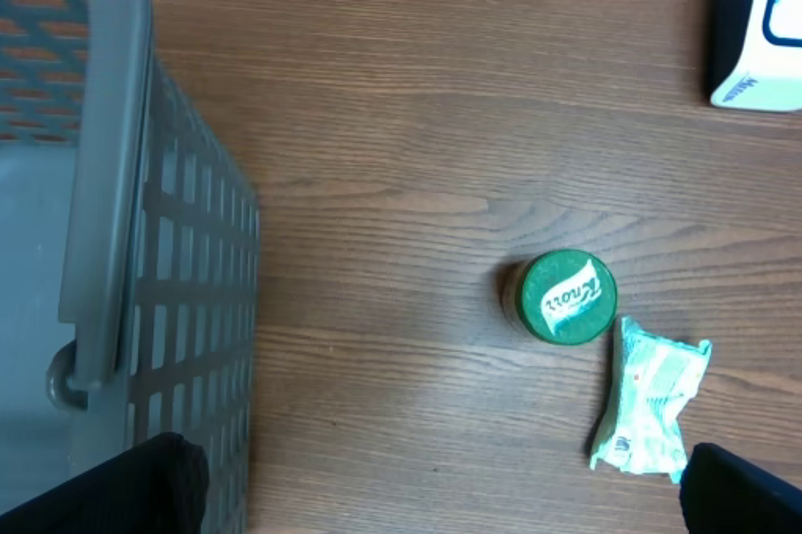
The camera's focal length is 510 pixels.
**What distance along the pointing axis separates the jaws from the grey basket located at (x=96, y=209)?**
Looking down the gripper's axis, the fingertips are behind the grey basket located at (x=96, y=209) by 7.2 cm.

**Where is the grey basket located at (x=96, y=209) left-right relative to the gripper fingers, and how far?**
Centering the tool tip on the grey basket located at (x=96, y=209) calls for a sideways translation of 9.9 cm left.

